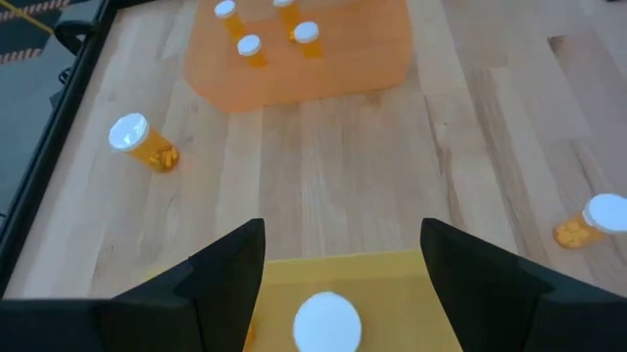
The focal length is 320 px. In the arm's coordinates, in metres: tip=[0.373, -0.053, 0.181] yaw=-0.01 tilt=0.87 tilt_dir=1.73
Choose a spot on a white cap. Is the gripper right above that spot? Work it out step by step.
White cap: pixel (327, 323)
Spot straight below the gripper: (371, 305)
Offset right in the picture ≈ -0.028 m
Offset up in the picture ≈ -0.018 m
Picture right, in the arm's axes = (cos(yaw), sin(yaw)) = (cos(-0.01), sin(-0.01)) = (1.000, -0.010)
Picture up, in the arm's axes = (-sin(yaw), cos(yaw)) = (0.010, 1.000)
Move = offset right × picture right + offset up × picture up = -0.028 × (1.000, -0.010) + (-0.018) × (0.010, 1.000) = (-0.028, -0.018) m
Target = tip + move = (0.373, -0.053) + (-0.028, -0.018) = (0.345, -0.071) m
Distance to move = √((-0.028)² + (-0.018)²) = 0.033 m
Lined up (within 0.02 m)? 0.033 ≥ 0.02, so no
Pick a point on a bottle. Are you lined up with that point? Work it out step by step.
Bottle: pixel (600, 221)
Spot straight below the gripper: (371, 305)
Offset right in the picture ≈ 0.154 m
Offset up in the picture ≈ 0.040 m
Picture right, in the arm's axes = (cos(yaw), sin(yaw)) = (cos(-0.01), sin(-0.01)) = (1.000, -0.010)
Picture up, in the arm's axes = (-sin(yaw), cos(yaw)) = (0.010, 1.000)
Move = offset right × picture right + offset up × picture up = 0.154 × (1.000, -0.010) + 0.040 × (0.010, 1.000) = (0.154, 0.038) m
Target = tip + move = (0.373, -0.053) + (0.154, 0.038) = (0.527, -0.015) m
Distance to move = √(0.154² + 0.038²) = 0.159 m
Lined up (within 0.02 m)? 0.159 ≥ 0.02, so no
